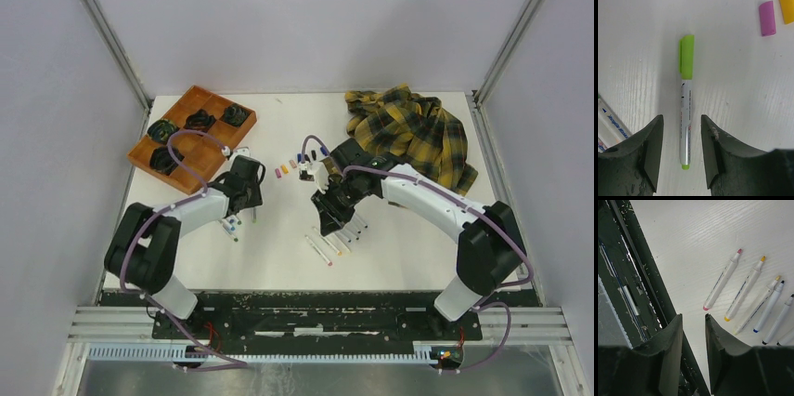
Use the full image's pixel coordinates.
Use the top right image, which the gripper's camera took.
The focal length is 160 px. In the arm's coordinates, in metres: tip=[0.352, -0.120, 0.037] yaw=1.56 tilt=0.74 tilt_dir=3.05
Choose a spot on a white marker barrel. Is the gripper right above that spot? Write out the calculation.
White marker barrel: at (686, 118)
Where the gripper would land: (680, 114)
Offset right in the picture: about 0.006 m
Offset up in the picture: about -0.004 m
Picture right, in the arm's axes = (cos(yaw), sin(yaw)) = (cos(1.56), sin(1.56)) = (0.011, 1.000)
Picture up, in the arm's axes = (-sin(yaw), cos(yaw)) = (-1.000, 0.011)
Move = offset right * picture right + offset up * picture up = 0.006 * (0.011, 1.000) + (-0.004) * (-1.000, 0.011) = (0.004, 0.006) m
Goal = tip + move = (0.352, -0.120) + (0.004, 0.006) = (0.356, -0.114) m
Distance to move = sqrt(0.004^2 + 0.006^2) = 0.007 m
Lined up (within 0.02 m)? 0.007 < 0.02, so yes
